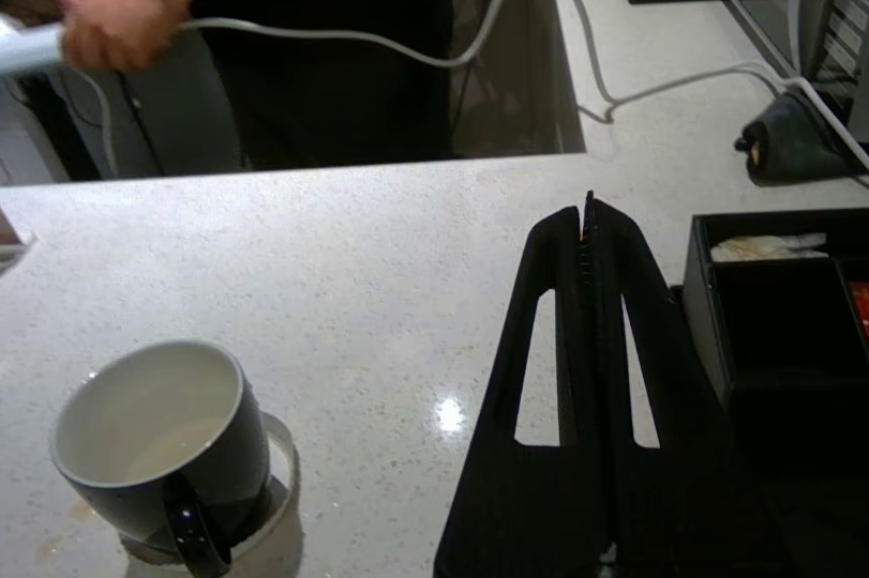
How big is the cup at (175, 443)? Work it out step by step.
Physical span ≈ 10.9 cm
Edge pixels: (86, 383), (263, 503)
Apparent span = √((263 - 86)² + (503 - 383)²) = 214 px
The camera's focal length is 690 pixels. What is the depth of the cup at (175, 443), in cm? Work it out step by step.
Distance from the camera = focal length × physical span / apparent span = 690 × 10.9 / 214 = 35.1 cm
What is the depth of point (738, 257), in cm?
41.4
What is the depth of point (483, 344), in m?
0.477
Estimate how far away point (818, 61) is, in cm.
63.9
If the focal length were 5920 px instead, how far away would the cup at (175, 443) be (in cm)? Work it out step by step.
Distance from the camera = focal length × physical span / apparent span = 5920 × 10.9 / 214 = 301.5 cm
